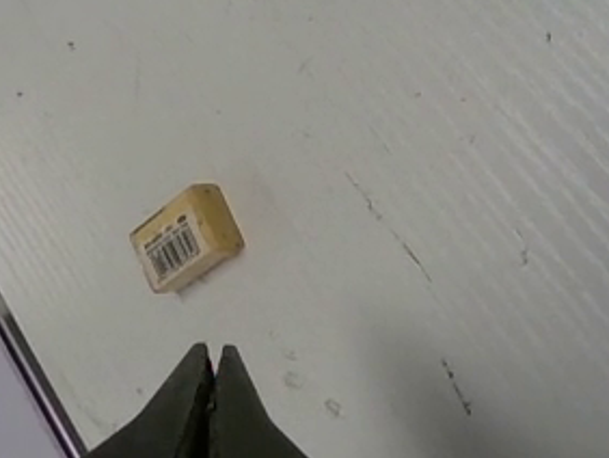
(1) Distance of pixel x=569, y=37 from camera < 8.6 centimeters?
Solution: No
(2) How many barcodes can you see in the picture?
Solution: Just one.
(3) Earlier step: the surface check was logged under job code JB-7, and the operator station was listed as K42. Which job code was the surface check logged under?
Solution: The surface check was logged under job code JB-7.
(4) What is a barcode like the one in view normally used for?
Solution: It is normally scanned to identify a product, such as at a shop checkout.
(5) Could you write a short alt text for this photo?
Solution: A small yellowish block with a barcode label lies on a scuffed, pale surface in front of a dark gripper.
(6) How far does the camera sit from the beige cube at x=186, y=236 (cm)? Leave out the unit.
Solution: 25.6
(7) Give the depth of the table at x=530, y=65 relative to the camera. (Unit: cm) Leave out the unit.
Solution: 20.5
